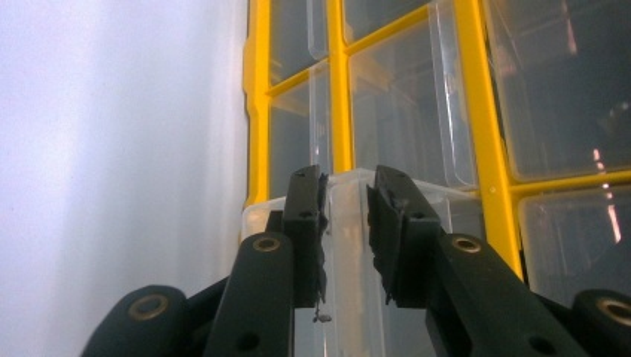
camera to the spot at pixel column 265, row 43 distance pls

Estimated at 32.0 centimeters.

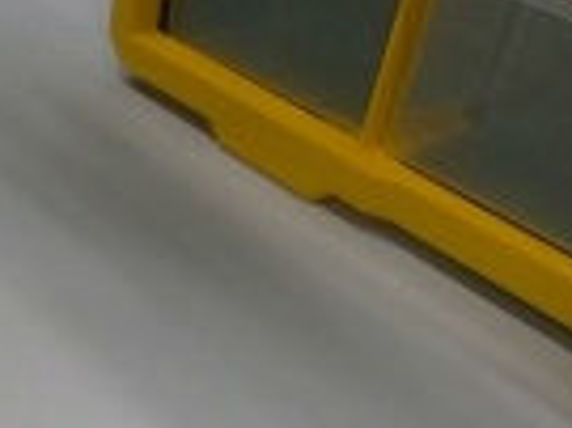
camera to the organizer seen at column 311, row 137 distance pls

Estimated at 34.6 centimeters.

